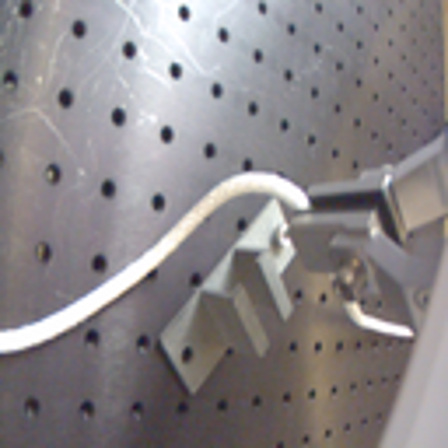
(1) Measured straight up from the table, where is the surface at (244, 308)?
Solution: 29 mm
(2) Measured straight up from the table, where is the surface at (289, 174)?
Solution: 0 mm
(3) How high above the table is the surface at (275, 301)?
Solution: 28 mm
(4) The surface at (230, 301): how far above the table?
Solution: 26 mm
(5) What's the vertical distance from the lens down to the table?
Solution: 153 mm
